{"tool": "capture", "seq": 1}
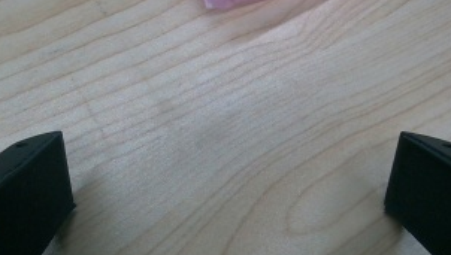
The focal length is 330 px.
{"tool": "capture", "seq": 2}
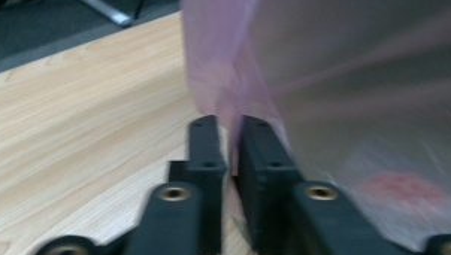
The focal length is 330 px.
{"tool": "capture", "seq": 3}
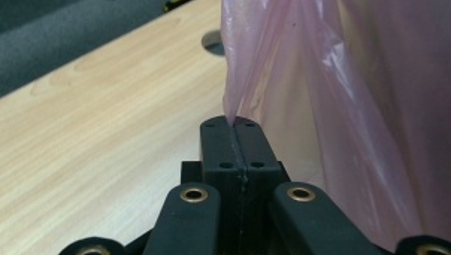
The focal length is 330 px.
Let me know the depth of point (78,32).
~141.6 centimeters.
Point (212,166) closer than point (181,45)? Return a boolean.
True
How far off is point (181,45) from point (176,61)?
~2.9 centimeters.
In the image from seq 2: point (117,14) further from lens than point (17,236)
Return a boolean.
True
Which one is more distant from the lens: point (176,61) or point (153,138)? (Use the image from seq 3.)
Point (176,61).
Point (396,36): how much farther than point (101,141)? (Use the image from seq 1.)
~2.7 centimeters.
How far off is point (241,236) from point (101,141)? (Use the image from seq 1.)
~5.3 centimeters.
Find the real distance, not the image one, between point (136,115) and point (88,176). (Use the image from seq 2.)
~7.4 centimeters.
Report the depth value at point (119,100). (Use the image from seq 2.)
~29.3 centimeters.
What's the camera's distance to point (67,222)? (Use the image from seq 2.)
~20.0 centimeters.
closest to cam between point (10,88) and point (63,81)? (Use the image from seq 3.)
Point (63,81).
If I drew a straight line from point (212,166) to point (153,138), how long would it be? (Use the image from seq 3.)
~18.5 centimeters.
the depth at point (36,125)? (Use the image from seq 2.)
~25.7 centimeters.
